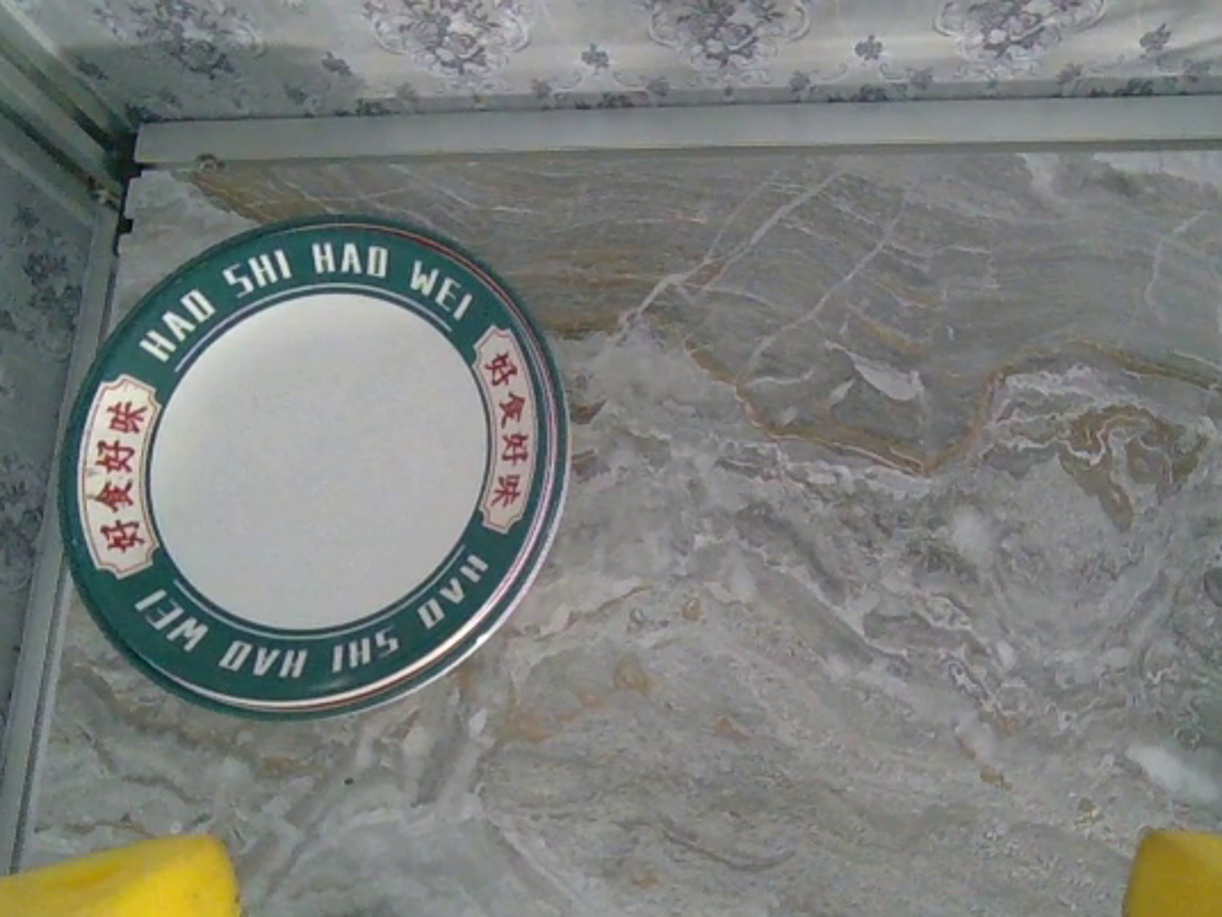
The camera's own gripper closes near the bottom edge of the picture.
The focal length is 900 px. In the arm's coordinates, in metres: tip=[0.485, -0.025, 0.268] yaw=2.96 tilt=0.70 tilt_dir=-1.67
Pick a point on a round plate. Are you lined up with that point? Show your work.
Round plate: at (318, 450)
Where the gripper would land if lowered straight down: (726, 808)
Offset right in the image ≈ -0.152 m
Offset up in the image ≈ 0.133 m
Image right, in the arm's axes = (cos(yaw), sin(yaw)) = (cos(2.96), sin(2.96)) = (-0.984, 0.181)
Image up, in the arm's axes = (-sin(yaw), cos(yaw)) = (-0.181, -0.984)
Move = offset right × image right + offset up × image up = -0.152 × (-0.984, 0.181) + 0.133 × (-0.181, -0.984) = (0.125, -0.158) m
New position = tip + move = (0.485, -0.025) + (0.125, -0.158) = (0.610, -0.183) m
Distance to move = √(0.125² + (-0.158)²) = 0.201 m
Lined up (within 0.02 m)? 0.201 ≥ 0.02, so no
